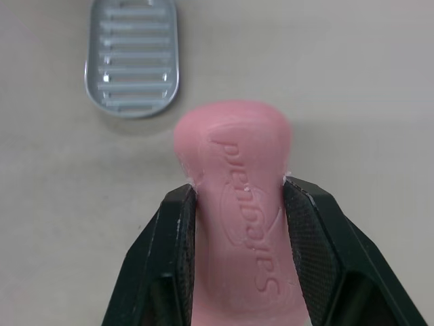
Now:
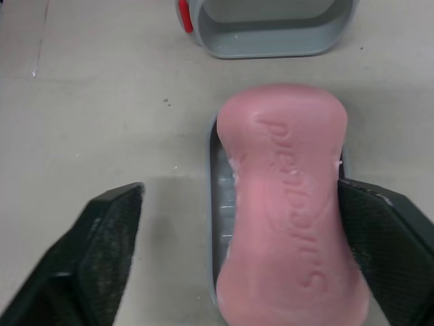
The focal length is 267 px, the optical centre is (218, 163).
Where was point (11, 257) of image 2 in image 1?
out of view
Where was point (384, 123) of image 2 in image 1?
[211, 14]
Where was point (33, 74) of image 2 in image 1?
out of view
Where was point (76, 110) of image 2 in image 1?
out of view
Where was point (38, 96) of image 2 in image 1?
out of view
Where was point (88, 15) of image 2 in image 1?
out of view
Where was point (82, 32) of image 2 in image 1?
out of view
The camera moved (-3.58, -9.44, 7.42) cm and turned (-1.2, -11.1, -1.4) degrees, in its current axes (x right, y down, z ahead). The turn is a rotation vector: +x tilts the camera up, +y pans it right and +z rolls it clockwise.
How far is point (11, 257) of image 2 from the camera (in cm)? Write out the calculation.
In image 1: out of view, so can't triangulate
Estimated depth ≈ 10.7 cm
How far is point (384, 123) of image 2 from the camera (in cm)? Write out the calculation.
In image 1: (211, 14)
Lens distortion: small
Corrected for the turn = (211, 14) rotated by (1.2, 11.1, 1.4) degrees = (267, 5)
Disparity in y = 5 - 123 = -118 px
Pixels from centre = 5 - 163 = -158 px
Depth = (focal length * move down - pixels from centre * move ahead) / disparity = (267 * (-9.44) - (-158) * 7.42) / (-118) = (-2520.48 - (-1172.36)) / (-118) = -1348.12 / (-118) = 11.4 cm
